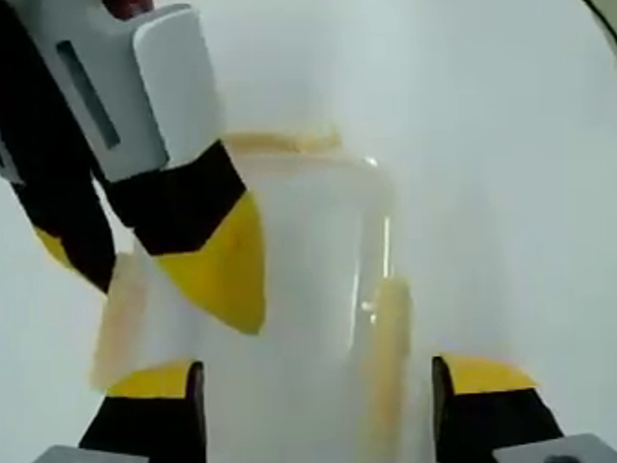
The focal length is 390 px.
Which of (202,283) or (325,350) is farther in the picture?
(325,350)

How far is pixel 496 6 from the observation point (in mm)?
258

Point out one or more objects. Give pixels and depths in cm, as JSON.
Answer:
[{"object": "food container", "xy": [274, 362], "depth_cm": 20.3}, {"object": "white tabletop", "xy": [458, 52], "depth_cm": 24.8}]

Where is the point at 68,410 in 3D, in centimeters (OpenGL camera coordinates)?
(-16.5, -13.0, -21.3)

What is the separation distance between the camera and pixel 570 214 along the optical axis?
19.4 cm

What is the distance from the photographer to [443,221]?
210 millimetres

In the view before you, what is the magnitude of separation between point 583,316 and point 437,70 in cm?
18.8

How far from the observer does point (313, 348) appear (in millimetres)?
202

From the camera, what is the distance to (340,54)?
0.878 feet

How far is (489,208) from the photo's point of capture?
0.679 ft

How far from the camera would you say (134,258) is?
0.242 meters

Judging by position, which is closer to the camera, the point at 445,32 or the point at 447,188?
the point at 447,188

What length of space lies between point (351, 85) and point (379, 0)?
3.94 inches

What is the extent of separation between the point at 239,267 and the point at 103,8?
0.236ft

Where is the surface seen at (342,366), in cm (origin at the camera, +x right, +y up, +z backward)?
(1.7, -7.1, -19.5)

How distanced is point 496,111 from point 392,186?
0.297ft

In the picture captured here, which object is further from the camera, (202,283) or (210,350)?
(210,350)

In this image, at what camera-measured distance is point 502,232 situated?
0.659 feet
